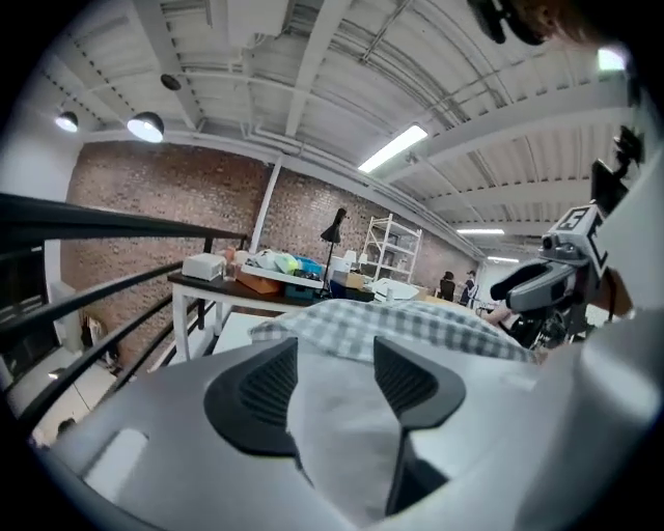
(1) which is deeper the spot at (436, 229) or the spot at (238, 330)
Solution: The spot at (436, 229)
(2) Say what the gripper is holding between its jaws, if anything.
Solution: The gripper's jaws are open and aren't holding anything.
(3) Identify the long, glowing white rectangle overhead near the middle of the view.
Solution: A ceiling light
(4) Estimate the distance between the camera and the spot at (383, 231).
Solution: ~3.46 m
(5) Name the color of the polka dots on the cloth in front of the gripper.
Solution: It has gray and white checks, not polka dots.
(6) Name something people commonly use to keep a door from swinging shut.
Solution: A doorstop
